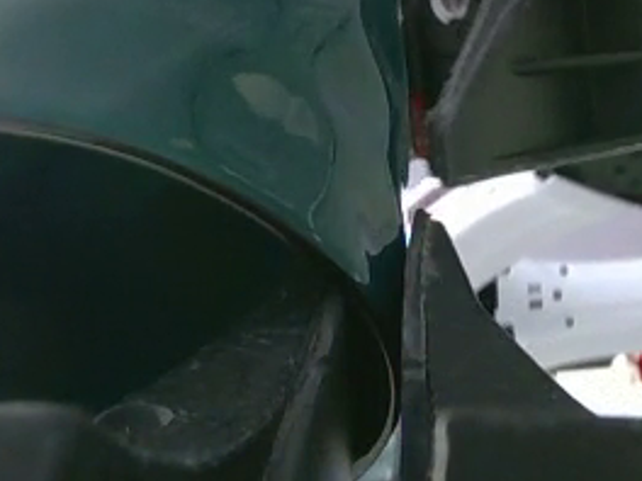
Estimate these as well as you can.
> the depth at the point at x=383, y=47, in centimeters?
14.3 centimeters.
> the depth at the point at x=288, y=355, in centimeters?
9.0 centimeters.
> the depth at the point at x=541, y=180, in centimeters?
42.2 centimeters.
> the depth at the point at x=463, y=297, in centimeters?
10.5 centimeters.
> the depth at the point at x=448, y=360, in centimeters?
8.7 centimeters.
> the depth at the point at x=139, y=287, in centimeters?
17.3 centimeters.
